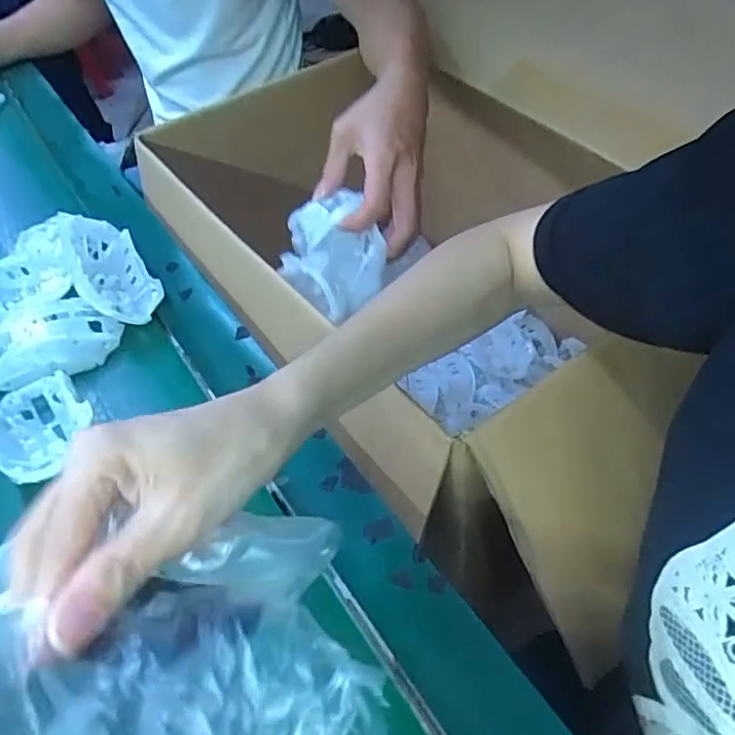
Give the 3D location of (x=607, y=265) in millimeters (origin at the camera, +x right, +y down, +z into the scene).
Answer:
(113, -48, 290)

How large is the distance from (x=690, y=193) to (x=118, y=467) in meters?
0.264

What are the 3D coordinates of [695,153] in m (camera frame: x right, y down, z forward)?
(0.149, -0.097, 0.282)

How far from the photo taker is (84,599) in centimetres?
19.7

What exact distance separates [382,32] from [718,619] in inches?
23.62

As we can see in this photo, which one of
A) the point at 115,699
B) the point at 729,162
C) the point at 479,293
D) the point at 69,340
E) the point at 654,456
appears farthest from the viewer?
the point at 69,340

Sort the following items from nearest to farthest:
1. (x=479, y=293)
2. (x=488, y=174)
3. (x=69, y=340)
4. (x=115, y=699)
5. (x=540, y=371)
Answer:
(x=115, y=699) → (x=479, y=293) → (x=69, y=340) → (x=488, y=174) → (x=540, y=371)

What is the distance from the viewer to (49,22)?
3.168 ft

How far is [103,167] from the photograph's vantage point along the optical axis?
66.2 centimetres

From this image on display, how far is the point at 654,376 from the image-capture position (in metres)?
0.446

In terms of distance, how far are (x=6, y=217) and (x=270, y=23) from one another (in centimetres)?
46.4

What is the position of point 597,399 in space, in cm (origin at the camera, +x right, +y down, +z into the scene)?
(14.6, 2.0, 38.8)

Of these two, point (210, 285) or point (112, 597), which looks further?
point (210, 285)

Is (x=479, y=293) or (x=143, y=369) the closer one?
(x=479, y=293)

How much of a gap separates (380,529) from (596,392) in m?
0.161

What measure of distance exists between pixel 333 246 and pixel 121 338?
188 mm

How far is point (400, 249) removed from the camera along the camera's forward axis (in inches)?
19.41

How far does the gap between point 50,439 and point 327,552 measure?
0.829 ft

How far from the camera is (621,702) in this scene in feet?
1.188

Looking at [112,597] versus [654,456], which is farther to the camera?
[654,456]

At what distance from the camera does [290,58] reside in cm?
89.4

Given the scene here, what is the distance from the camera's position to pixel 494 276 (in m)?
0.352

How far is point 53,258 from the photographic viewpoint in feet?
1.700
